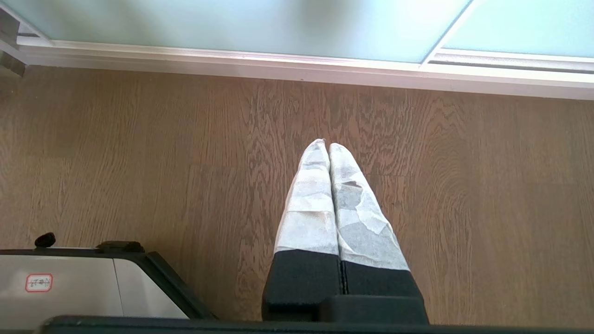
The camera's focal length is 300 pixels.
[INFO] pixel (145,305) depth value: 0.422 meters
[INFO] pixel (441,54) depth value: 0.648 meters
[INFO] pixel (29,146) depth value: 0.708 meters
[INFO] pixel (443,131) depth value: 0.747 meters
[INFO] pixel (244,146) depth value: 0.727 meters
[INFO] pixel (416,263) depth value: 0.687 meters
